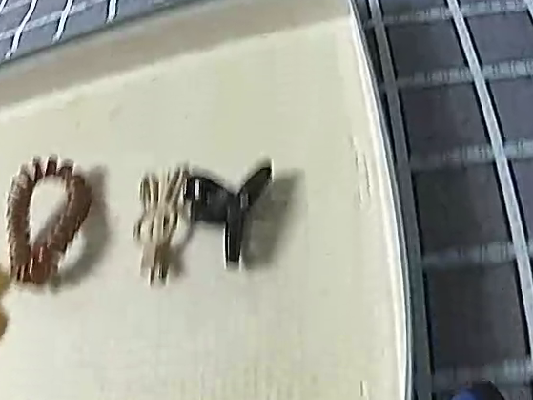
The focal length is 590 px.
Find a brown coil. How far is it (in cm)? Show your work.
Pixel: (31, 254)
Edges: (12, 274), (68, 161)
Span in the image = √((68 - 12)² + (274 - 161)²) = 126 px
True span ≈ 5.7 cm
Distance = focal length × true span / span in the image = 590 × 5.7 / 126 = 26.7 cm
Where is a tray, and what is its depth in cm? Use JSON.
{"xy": [280, 357], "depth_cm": 19.7}
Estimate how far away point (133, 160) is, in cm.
27.2
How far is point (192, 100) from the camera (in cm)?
27.8
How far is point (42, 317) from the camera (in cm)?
24.6
